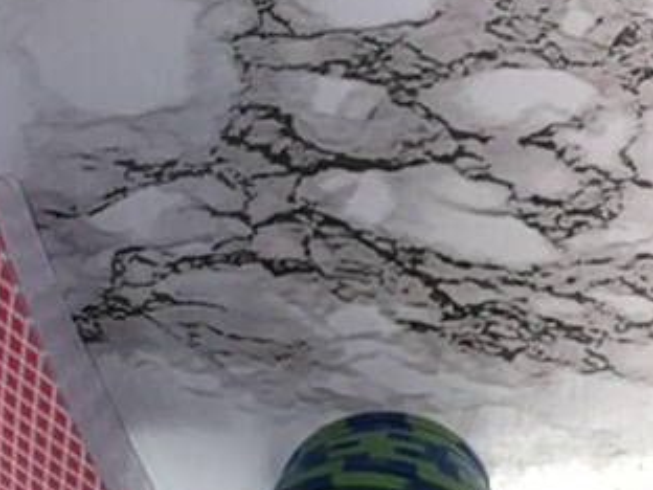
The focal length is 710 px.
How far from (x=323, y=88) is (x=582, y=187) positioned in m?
0.044

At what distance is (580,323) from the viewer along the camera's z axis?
113 millimetres

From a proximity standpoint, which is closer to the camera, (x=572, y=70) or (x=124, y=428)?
(x=572, y=70)

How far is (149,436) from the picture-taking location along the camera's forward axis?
12.6 centimetres

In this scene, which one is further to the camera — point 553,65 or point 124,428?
point 124,428

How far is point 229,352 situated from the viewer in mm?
121

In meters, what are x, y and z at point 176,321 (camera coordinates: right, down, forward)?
(-0.026, 0.013, 0.121)

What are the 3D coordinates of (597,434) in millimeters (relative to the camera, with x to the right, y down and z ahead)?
(48, 34, 117)

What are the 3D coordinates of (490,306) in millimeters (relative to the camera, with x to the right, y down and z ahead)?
(27, 10, 114)

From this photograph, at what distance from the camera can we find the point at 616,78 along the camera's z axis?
0.104 m

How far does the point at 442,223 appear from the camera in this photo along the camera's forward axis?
112mm

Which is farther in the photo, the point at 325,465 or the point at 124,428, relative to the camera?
the point at 124,428

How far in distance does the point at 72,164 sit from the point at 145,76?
0.79 inches

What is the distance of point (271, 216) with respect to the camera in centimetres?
11.5

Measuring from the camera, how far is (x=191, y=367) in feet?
0.401

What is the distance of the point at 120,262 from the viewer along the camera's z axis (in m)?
0.119

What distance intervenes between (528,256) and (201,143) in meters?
0.056

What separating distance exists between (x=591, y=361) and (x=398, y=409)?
3.4 centimetres

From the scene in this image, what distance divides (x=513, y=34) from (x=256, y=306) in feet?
0.200

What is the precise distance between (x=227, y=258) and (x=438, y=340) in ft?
0.124

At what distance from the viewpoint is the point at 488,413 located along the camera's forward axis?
118mm
